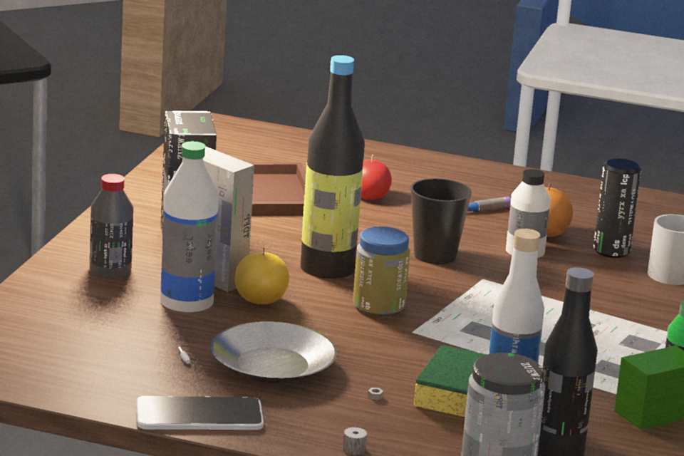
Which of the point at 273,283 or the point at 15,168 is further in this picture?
the point at 15,168

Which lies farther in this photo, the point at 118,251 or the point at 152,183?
the point at 152,183

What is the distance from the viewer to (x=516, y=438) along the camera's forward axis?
241.9 centimetres

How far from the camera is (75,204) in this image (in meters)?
4.997

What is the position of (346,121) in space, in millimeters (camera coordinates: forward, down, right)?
(2867, -141, 6)

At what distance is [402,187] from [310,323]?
0.511 meters

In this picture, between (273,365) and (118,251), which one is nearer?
(273,365)

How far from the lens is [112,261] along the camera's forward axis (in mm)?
2879

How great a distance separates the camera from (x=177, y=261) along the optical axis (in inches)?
109.57

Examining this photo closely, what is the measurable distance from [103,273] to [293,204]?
1.168 ft

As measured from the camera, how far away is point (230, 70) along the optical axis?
594.1 centimetres

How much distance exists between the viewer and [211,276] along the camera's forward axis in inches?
110.58

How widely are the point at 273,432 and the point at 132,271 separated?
0.473m

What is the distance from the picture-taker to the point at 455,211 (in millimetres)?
2968

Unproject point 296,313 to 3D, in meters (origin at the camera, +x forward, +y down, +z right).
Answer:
(2.828, 0.111, -0.060)

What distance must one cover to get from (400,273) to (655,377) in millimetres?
402

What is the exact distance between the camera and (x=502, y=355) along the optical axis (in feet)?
8.062

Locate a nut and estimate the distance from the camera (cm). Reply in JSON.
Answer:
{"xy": [375, 393], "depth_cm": 261.4}

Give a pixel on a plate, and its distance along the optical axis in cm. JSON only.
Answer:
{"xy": [273, 350], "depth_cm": 271.2}
